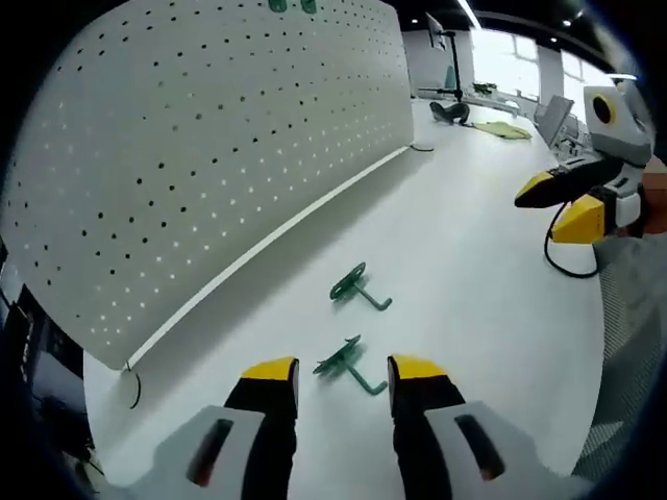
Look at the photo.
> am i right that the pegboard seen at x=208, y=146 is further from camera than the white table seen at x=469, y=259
no
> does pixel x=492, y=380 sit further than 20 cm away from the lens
no
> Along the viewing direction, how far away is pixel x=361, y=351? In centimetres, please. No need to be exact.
16 cm
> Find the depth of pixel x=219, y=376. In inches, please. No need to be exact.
6 in
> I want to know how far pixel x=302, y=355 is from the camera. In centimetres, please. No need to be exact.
16 cm
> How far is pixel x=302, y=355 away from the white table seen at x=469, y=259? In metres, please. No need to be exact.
0.18 m
